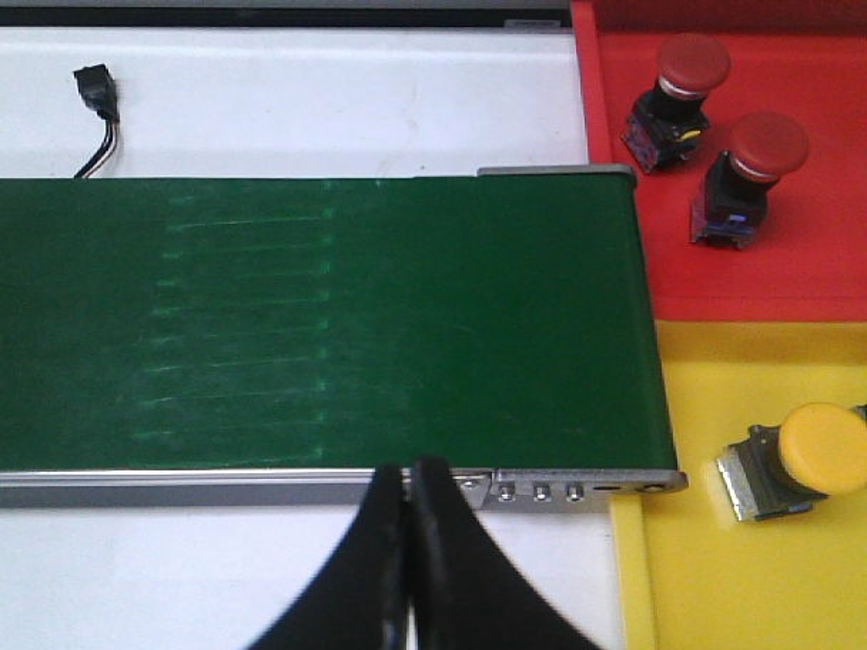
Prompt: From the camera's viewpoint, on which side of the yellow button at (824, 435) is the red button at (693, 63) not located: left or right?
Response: Right.

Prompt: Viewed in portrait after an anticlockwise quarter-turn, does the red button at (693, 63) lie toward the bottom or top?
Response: Top.

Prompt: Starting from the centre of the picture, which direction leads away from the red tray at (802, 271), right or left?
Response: Left.

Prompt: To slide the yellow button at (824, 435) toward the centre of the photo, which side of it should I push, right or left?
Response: Right.

